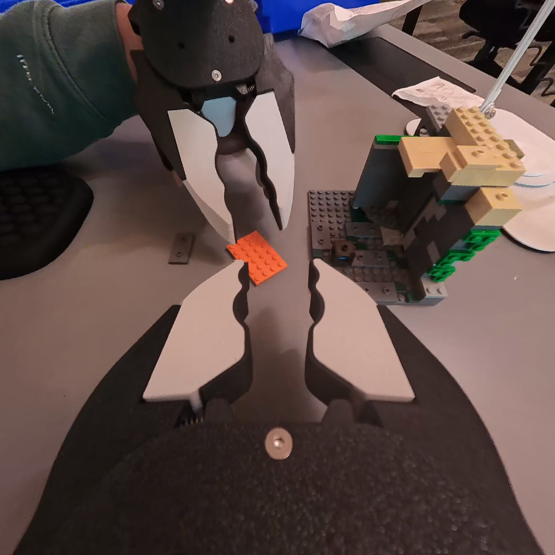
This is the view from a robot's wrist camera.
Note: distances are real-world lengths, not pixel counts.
The point at x=159, y=190 lies at a distance from the point at x=391, y=114 of about 32.6 cm.
The nearer to the camera, of the point at x=70, y=314 and the point at x=361, y=347, is the point at x=361, y=347.
The point at x=455, y=343 and the point at x=70, y=314 sit about 29.0 cm from each other.
